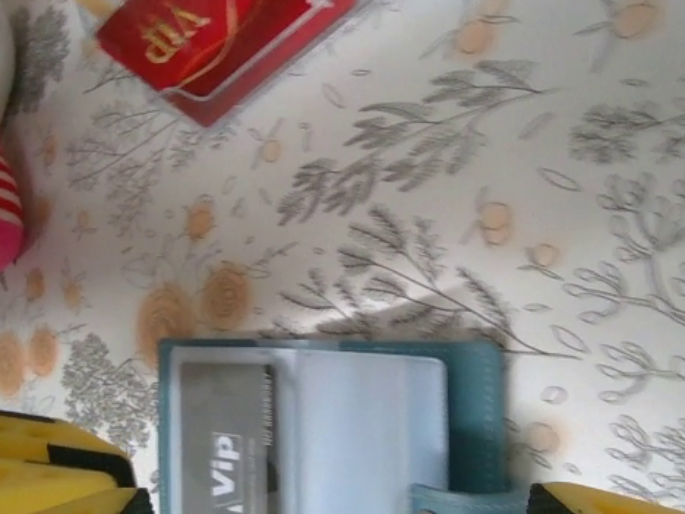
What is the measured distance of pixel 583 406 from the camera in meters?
0.16

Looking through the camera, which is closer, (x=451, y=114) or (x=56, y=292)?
(x=451, y=114)

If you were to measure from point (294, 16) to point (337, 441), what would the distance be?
15.4cm

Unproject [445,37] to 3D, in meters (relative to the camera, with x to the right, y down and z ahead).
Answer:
(0.035, -0.074, 0.198)

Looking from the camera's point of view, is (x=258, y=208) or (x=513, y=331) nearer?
(x=513, y=331)

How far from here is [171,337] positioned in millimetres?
261

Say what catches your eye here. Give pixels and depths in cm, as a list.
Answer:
- card holder [353,441]: 18.6 cm
- stiff grey VIP card [229,478]: 22.1 cm

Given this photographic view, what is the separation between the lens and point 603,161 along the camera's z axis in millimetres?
167

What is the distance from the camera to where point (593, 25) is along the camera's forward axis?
0.565ft

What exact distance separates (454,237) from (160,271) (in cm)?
14.7

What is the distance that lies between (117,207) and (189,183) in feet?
0.17

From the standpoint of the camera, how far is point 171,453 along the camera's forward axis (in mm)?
241

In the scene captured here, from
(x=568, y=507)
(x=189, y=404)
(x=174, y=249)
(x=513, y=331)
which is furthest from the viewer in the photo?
(x=174, y=249)

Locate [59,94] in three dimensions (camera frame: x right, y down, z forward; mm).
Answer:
(-162, -92, 328)

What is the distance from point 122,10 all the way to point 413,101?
0.363ft

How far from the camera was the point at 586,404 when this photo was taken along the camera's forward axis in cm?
16.4

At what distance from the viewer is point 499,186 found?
184 millimetres

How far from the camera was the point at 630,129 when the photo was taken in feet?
0.54
